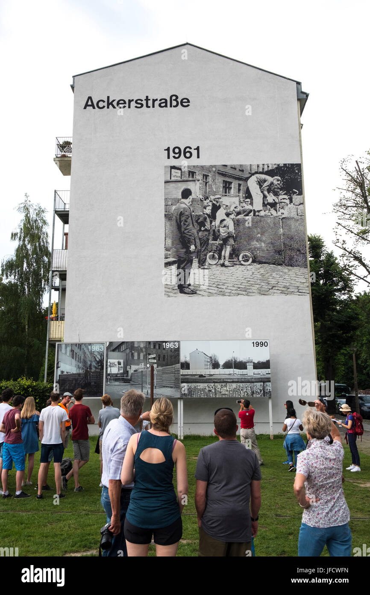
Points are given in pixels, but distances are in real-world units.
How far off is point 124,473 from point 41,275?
116 feet

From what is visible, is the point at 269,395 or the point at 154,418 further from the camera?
the point at 269,395

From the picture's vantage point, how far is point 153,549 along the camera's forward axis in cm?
645

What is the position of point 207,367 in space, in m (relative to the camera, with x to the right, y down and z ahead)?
(1.08, 3.34, 22.78)

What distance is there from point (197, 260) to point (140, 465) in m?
21.4

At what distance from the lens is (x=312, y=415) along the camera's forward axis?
4.61 m

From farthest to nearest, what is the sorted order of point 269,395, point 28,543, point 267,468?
point 269,395
point 267,468
point 28,543

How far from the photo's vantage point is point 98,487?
1061 cm

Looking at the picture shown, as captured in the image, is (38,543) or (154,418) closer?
(154,418)

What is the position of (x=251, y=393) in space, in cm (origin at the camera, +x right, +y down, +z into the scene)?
(313, 455, 2250)

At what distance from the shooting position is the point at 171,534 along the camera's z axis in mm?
4043

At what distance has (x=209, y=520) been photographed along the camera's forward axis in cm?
411

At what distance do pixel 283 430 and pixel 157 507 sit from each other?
8670 mm

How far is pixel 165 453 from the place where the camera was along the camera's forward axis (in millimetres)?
4145

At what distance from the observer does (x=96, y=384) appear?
23172 millimetres

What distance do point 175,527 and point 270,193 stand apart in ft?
76.9

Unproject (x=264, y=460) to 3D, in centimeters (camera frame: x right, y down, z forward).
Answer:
(261, 532, 1552)

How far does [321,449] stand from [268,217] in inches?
871

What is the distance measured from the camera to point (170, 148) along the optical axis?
26.8 metres

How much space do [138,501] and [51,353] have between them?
152 ft

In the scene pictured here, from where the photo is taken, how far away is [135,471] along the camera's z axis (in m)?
4.21
